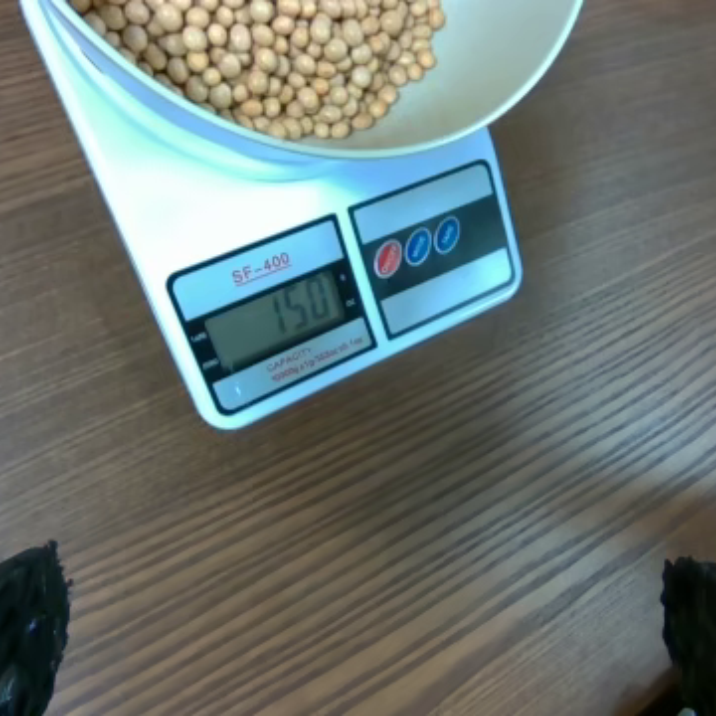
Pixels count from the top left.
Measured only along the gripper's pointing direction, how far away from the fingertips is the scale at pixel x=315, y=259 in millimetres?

164mm

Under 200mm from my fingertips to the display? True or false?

true

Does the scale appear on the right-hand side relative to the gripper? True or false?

false

